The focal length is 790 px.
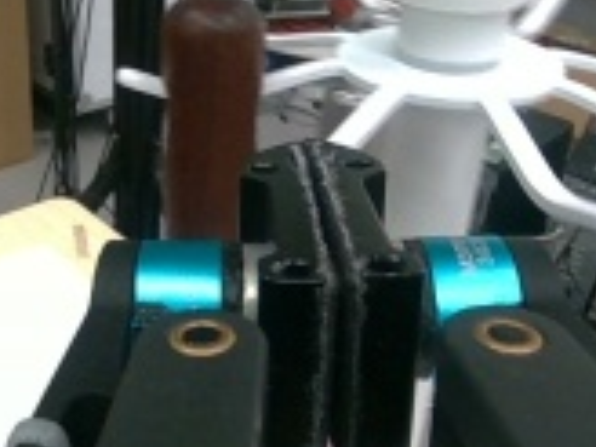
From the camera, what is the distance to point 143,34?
5.118ft

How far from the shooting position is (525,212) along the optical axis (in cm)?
186.5

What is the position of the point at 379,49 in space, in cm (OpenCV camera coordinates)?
(1.5, -3.2, 14.5)

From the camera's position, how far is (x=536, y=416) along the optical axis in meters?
0.061

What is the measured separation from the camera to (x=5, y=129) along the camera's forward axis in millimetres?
2188

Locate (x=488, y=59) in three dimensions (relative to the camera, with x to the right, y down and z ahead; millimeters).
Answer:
(32, -28, 136)

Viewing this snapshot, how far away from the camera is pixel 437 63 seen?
0.446 feet

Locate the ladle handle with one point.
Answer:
(212, 110)

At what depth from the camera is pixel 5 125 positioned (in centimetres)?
218.4

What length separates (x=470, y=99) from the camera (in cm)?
13.4

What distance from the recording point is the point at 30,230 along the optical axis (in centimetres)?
85.0
